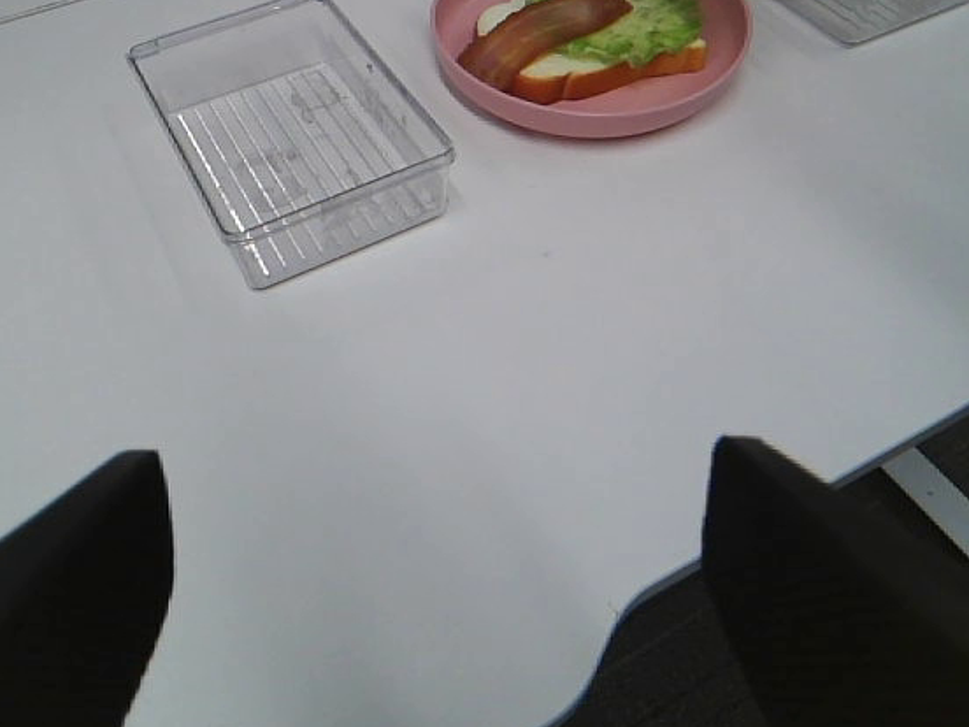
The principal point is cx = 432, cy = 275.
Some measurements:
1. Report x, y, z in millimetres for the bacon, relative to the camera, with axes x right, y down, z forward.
83, -167, 566
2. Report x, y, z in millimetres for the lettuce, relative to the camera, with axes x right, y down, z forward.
151, -165, 568
